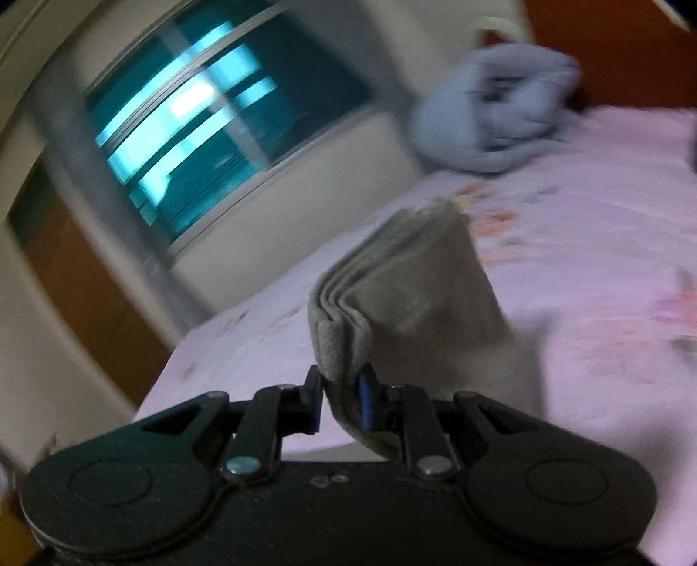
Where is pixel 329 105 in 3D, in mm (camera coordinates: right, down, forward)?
(-62, -1116, 1666)

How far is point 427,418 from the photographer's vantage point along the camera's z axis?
79mm

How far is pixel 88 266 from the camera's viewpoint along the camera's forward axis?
181.0 cm

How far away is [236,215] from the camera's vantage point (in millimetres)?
1791

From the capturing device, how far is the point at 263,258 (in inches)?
73.11

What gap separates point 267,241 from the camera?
182.8cm

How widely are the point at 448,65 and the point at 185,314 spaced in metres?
2.16

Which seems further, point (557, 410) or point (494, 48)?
point (494, 48)

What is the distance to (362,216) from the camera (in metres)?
1.79

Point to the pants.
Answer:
(414, 283)

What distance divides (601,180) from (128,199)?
2272 mm

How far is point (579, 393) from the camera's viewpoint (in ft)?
0.74

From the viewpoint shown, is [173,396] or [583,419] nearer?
[583,419]

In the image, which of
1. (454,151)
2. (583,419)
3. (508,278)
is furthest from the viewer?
(454,151)

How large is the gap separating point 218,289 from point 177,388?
40.49 inches

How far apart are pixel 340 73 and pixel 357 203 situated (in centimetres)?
81.8

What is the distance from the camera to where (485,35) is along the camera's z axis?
2.941 feet

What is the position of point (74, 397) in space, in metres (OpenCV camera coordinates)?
(-2.117, 0.808, 1.834)
